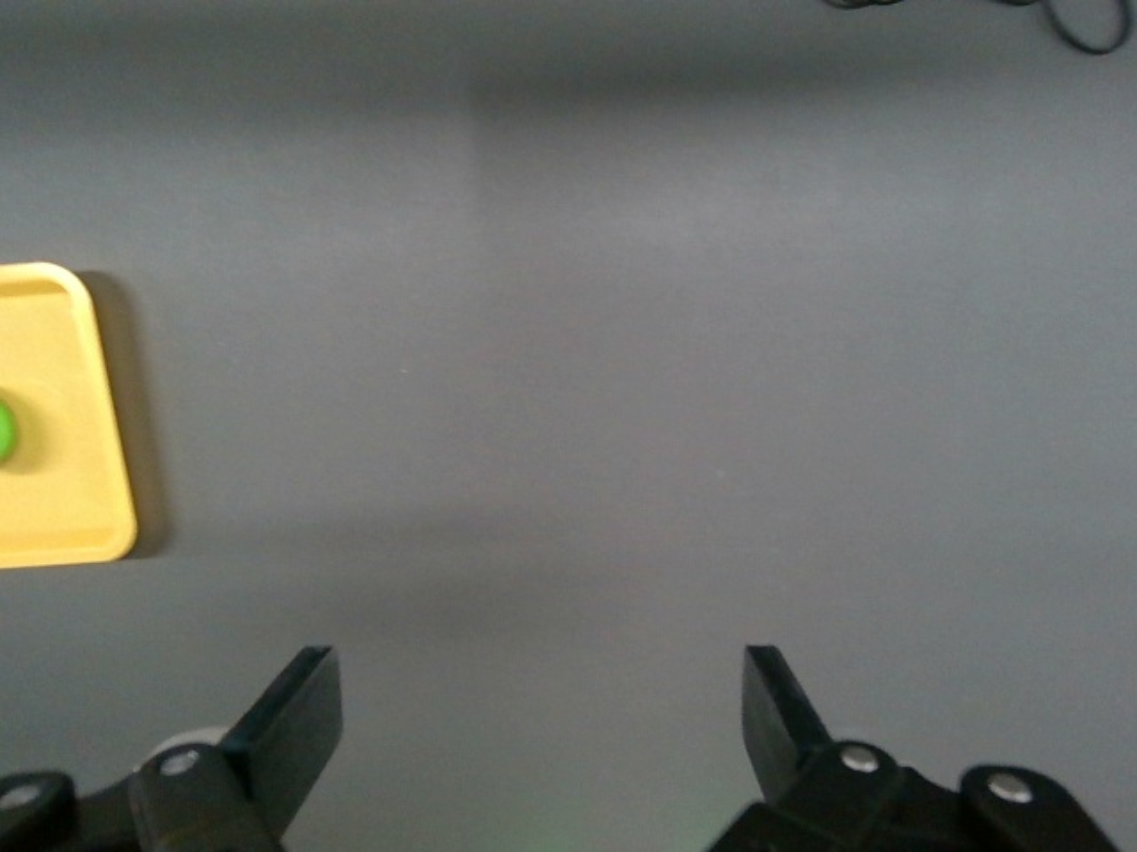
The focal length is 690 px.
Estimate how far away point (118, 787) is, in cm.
10.9
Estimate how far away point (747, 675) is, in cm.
14.6
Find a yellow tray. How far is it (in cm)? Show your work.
Location: (64, 487)
Edge pixels: (68, 272), (68, 563)
Apparent span = 563 - 272 = 291 px
Real span ≈ 25.8 cm
Depth = focal length · real span / apparent span = 690 · 25.8 / 291 = 61.2 cm
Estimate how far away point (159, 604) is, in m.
0.643
